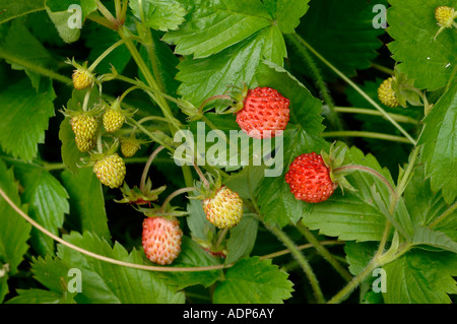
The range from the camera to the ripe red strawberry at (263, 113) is 17.4 cm.
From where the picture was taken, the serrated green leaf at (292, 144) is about 18.6 cm away.
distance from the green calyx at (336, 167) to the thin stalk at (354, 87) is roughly 2.9 cm
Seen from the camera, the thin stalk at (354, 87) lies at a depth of 19.7 cm.
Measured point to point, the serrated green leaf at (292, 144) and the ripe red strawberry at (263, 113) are 1.6 cm apart.
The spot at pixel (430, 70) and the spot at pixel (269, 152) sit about 4.3 cm from each other.
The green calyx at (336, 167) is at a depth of 17.7 cm.
